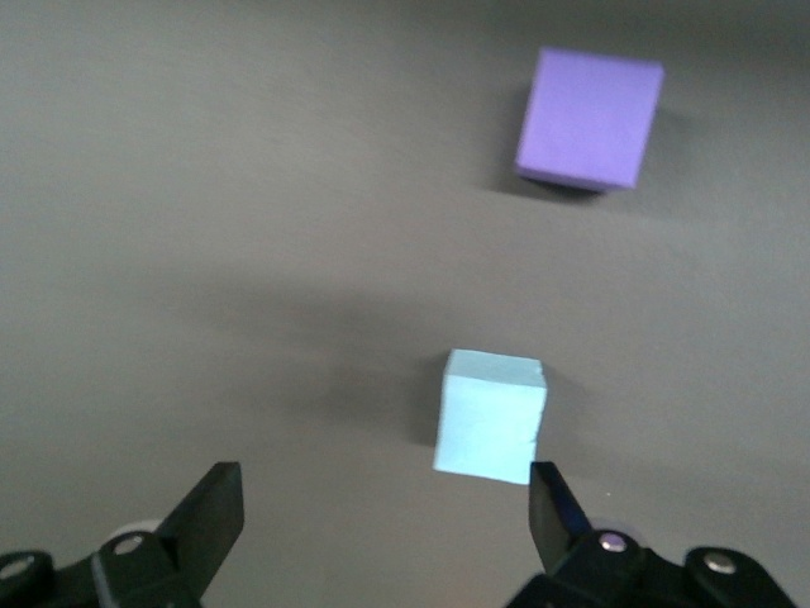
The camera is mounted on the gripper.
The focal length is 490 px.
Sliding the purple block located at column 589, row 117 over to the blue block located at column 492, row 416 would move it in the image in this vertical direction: down.
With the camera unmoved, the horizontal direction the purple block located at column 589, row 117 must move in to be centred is left.
